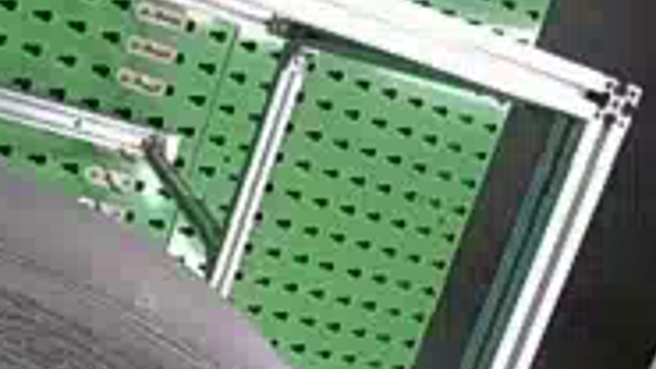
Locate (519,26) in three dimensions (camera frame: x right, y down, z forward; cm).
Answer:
(31.2, -26.4, 131.6)

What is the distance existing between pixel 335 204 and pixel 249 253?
6.33 inches

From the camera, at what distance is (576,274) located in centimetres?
157.4

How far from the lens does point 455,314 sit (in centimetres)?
145.8

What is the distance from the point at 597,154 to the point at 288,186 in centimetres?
88.5

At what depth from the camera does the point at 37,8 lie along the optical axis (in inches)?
39.76

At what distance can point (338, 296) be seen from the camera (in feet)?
4.27

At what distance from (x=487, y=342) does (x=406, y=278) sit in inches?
38.60

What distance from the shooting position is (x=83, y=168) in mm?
1075

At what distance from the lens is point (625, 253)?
160.7 centimetres

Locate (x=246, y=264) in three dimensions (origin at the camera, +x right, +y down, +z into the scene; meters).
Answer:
(-0.132, 0.126, 1.218)

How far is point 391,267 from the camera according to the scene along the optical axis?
4.359 feet

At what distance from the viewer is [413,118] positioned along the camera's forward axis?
1.28m

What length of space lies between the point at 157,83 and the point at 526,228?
0.83 metres

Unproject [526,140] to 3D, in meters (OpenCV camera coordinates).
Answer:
(0.346, -0.081, 1.421)

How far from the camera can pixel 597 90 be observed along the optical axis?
34.1 centimetres

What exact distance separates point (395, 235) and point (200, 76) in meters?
0.43
